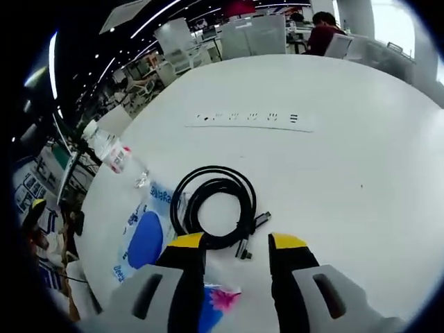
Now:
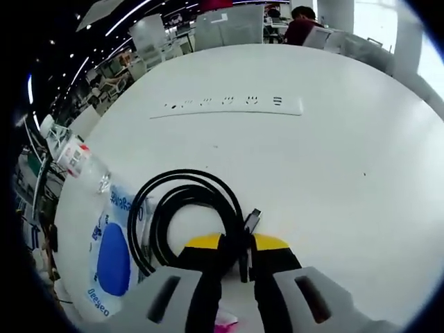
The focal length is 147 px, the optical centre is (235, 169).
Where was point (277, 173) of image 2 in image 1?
[286, 181]
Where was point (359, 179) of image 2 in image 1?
[356, 190]
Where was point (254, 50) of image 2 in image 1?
[277, 62]
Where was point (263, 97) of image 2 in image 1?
[282, 114]
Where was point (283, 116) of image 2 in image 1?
[297, 133]
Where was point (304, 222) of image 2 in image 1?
[302, 221]
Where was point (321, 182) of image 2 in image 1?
[321, 191]
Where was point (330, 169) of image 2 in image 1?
[331, 180]
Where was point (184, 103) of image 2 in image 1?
[215, 116]
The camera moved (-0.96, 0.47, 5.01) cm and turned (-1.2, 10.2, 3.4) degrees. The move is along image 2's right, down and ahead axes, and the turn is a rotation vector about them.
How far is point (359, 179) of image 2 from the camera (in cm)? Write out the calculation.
In image 1: (356, 190)
Lens distortion: too large to triangulate
Depth ≈ 13.5 cm
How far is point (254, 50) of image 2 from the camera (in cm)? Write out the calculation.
In image 1: (277, 62)
Lens distortion: too large to triangulate
Depth ≈ 44.6 cm
